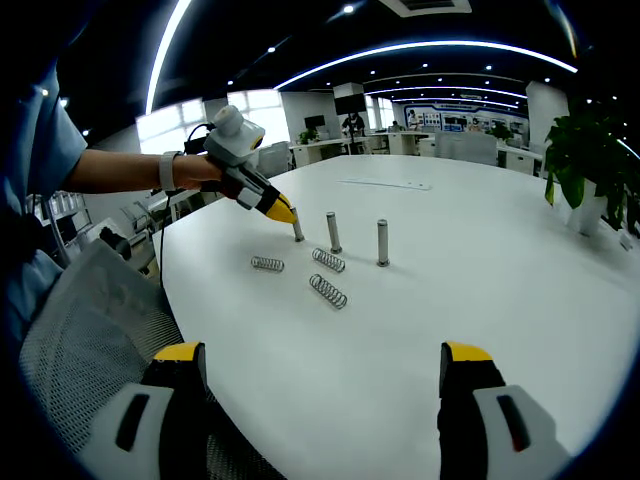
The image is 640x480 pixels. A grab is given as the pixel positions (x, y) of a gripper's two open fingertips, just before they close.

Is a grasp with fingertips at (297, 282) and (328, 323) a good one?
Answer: No

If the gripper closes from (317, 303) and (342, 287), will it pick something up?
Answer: Yes

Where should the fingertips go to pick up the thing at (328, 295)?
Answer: [[307, 279], [351, 307]]

